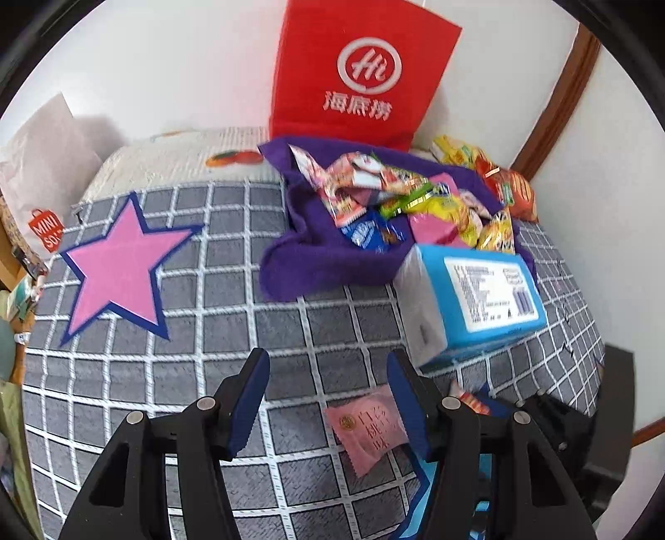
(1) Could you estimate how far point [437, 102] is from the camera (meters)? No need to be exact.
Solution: 0.39 meters.
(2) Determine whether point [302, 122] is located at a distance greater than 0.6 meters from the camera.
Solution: No.
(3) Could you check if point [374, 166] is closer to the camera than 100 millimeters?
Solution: No.
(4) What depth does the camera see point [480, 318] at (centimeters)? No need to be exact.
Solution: 17 centimeters.
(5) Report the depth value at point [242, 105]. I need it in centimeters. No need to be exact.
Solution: 34 centimeters.
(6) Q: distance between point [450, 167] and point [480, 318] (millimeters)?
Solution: 312 millimeters.
